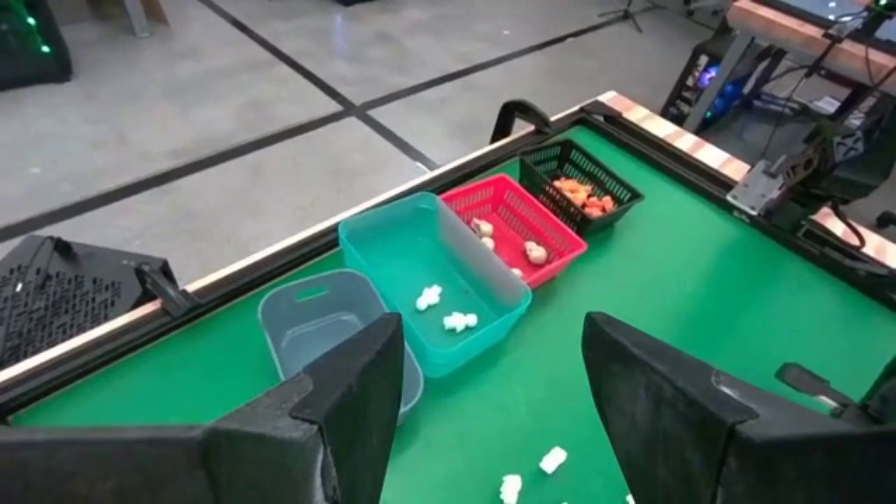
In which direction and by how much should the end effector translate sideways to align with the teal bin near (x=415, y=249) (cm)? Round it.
Left 6 centimeters
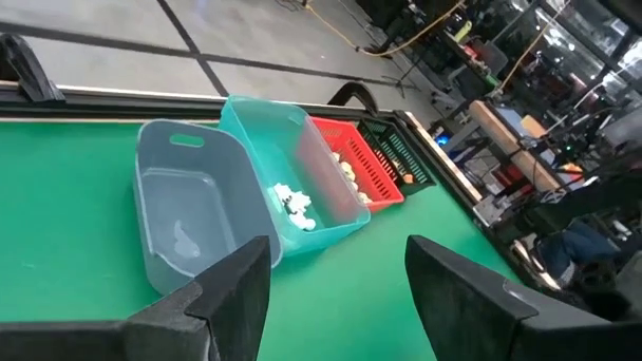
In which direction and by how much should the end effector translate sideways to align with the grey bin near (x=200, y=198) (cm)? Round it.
Left 12 centimeters
